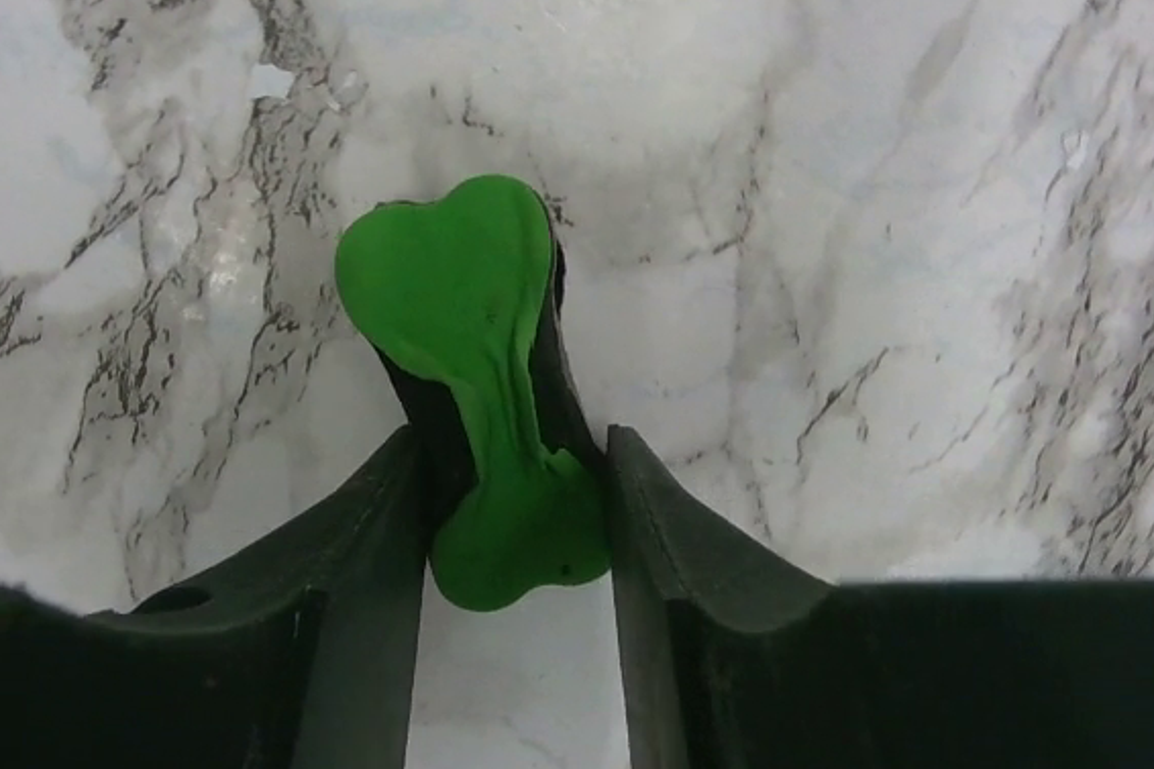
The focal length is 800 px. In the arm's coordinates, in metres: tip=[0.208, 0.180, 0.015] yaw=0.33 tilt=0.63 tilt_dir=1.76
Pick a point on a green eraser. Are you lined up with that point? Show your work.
Green eraser: pixel (441, 280)
Where the gripper would land if lowered straight down: (521, 446)
Error right in the image ≈ -0.013 m
Error up in the image ≈ 0.034 m
Image right, in the arm's axes = (cos(yaw), sin(yaw)) = (cos(0.33), sin(0.33)) = (0.946, 0.324)
Image up, in the arm's axes = (-sin(yaw), cos(yaw)) = (-0.324, 0.946)
Move = error right · image right + error up · image up = -0.013 · (0.946, 0.324) + 0.034 · (-0.324, 0.946) = (-0.023, 0.028) m
Target = tip + move = (0.208, 0.180) + (-0.023, 0.028) = (0.185, 0.208) m
Length of the move = √((-0.023)² + 0.028²) = 0.036 m
Lined up (within 0.02 m)? 0.036 ≥ 0.02, so no
